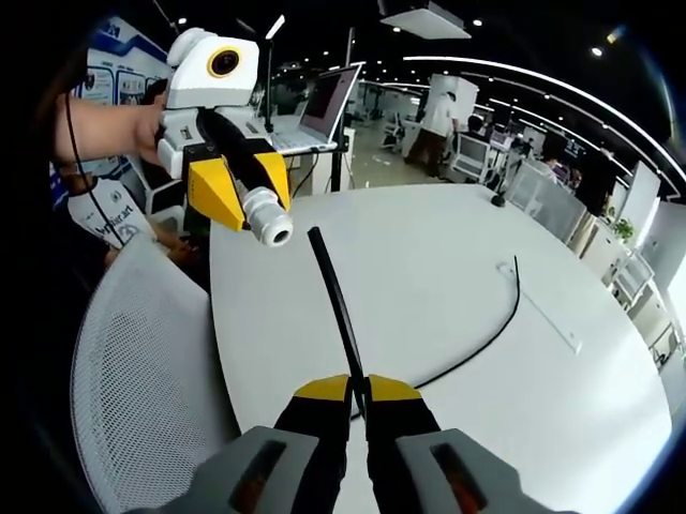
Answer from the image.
Is the gland at 270,220 at a shallower depth than the point at 511,335?

yep

What's the distance from my viewpoint to the point at 422,391? No need to be exact.

253 mm

Find out if the point at 210,316 is farther than 500 mm from the camera

nope

Give the depth of the point at 279,357 relative to the camera. No need to be exact.

271 mm

From this vantage point, how far off is the point at 217,215? No need to be exact.

103 mm

